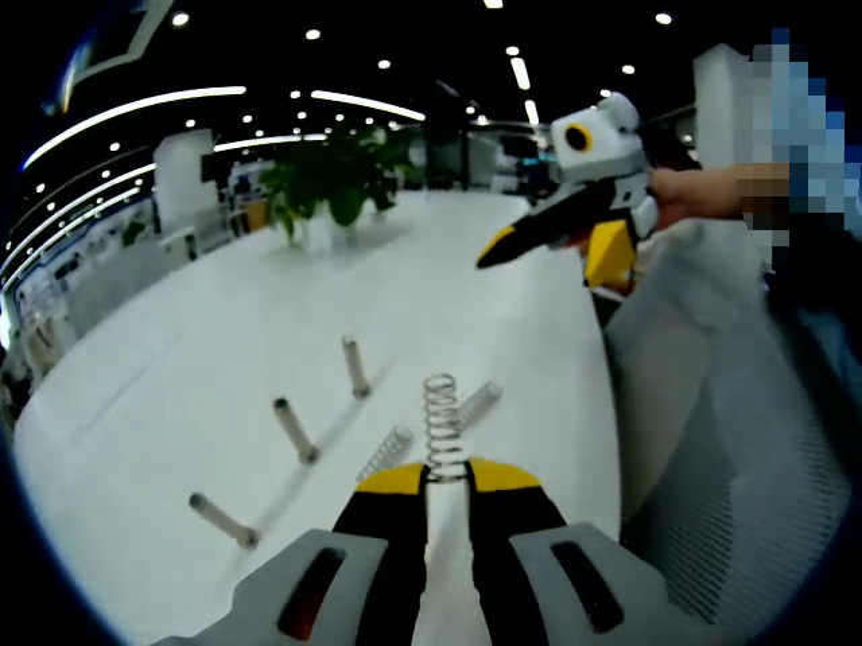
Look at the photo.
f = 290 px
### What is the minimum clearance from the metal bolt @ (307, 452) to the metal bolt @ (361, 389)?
About 6 centimetres.

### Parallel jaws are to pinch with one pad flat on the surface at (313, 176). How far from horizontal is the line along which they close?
About 11 degrees.

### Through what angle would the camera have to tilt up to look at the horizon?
About 32 degrees.

